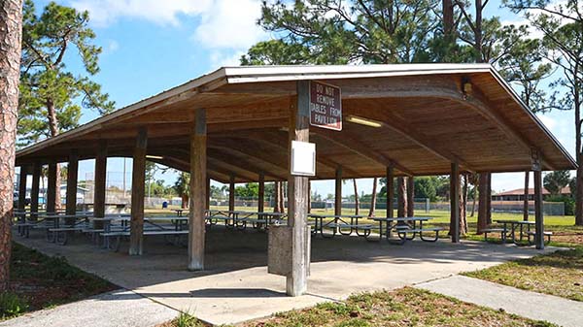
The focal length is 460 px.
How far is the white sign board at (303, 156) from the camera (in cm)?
484.4
